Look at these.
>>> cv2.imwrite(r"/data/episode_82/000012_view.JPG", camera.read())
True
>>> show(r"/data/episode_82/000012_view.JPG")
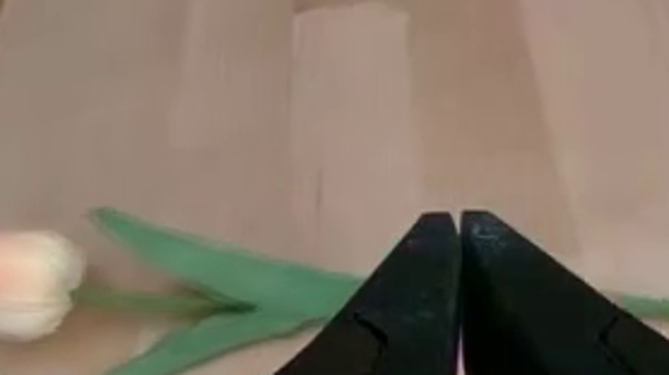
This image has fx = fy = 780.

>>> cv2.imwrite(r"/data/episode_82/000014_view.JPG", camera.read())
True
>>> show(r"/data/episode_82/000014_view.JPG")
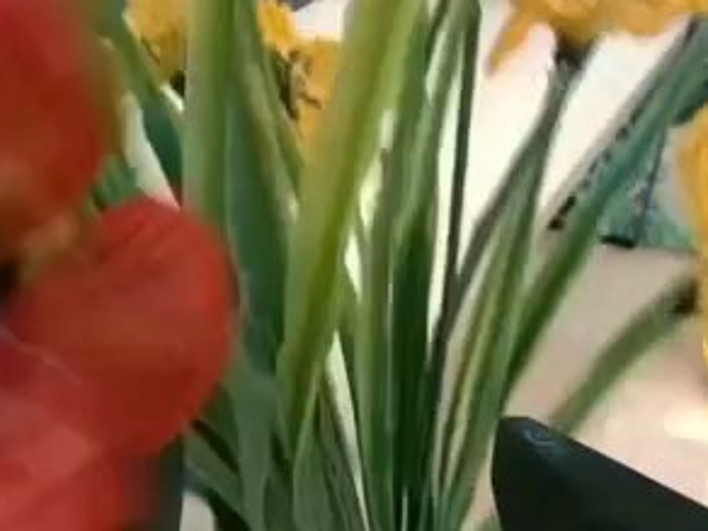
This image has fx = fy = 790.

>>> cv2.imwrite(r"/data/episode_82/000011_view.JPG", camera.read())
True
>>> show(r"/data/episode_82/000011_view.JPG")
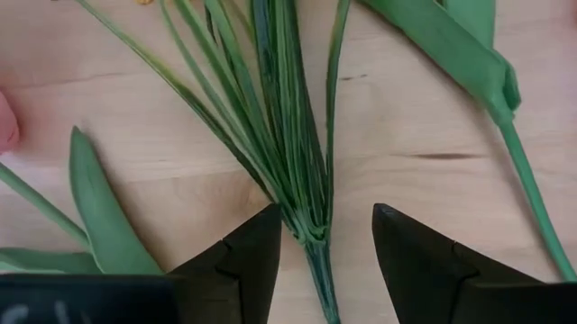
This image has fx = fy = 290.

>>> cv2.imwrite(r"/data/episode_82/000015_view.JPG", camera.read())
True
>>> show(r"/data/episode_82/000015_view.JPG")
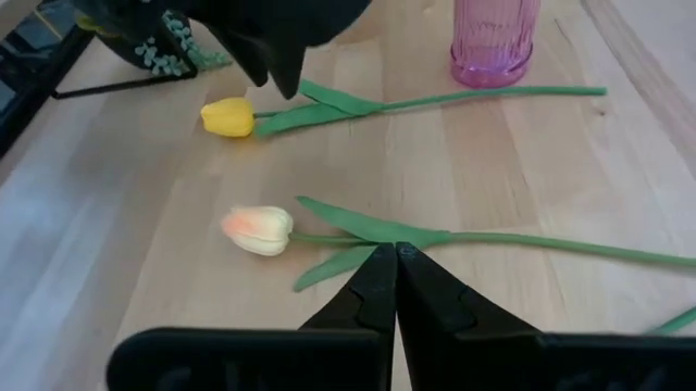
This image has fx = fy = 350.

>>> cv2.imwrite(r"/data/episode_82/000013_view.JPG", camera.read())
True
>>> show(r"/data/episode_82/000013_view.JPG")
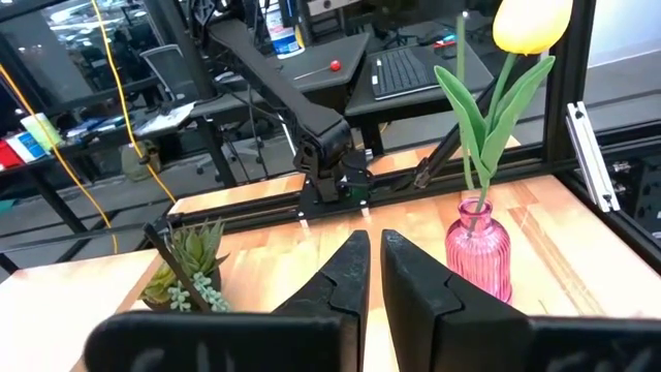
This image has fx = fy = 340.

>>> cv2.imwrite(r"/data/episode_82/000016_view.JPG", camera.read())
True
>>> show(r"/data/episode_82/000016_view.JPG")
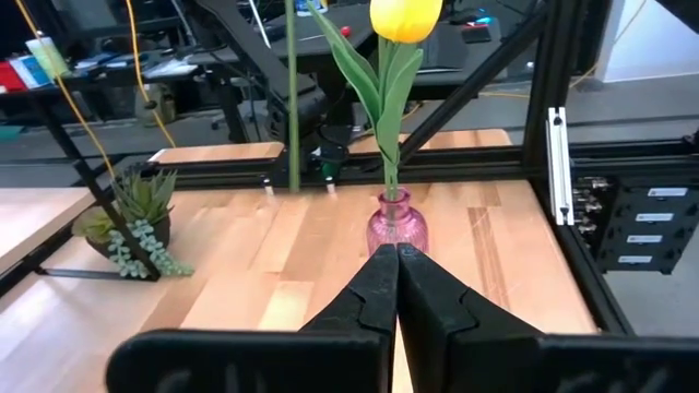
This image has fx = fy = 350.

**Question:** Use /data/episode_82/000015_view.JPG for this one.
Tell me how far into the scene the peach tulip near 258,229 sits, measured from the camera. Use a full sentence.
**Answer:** The distance from the camera to the peach tulip near 258,229 comes out to 22.9 cm.

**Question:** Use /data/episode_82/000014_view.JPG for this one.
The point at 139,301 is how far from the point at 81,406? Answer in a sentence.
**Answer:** Measured point to point, the point at 81,406 and the point at 139,301 are 1.1 cm apart.

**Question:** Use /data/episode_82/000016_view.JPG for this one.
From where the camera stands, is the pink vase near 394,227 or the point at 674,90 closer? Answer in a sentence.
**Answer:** The pink vase near 394,227 and the point at 674,90 differ in depth, and the closer of them is the pink vase near 394,227.

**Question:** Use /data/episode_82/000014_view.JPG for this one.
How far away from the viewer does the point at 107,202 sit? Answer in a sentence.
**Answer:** Measured from the camera, the point at 107,202 is 6.9 cm away.

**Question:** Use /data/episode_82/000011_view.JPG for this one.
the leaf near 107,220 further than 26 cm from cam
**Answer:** no

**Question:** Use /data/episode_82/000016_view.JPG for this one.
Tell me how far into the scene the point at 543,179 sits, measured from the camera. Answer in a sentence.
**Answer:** Seen from the camera, the point at 543,179 lies at a depth of 51.6 cm.

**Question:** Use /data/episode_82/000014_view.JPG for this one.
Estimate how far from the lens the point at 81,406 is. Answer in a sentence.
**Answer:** The z-distance from the camera to the point at 81,406 is 6.3 cm.

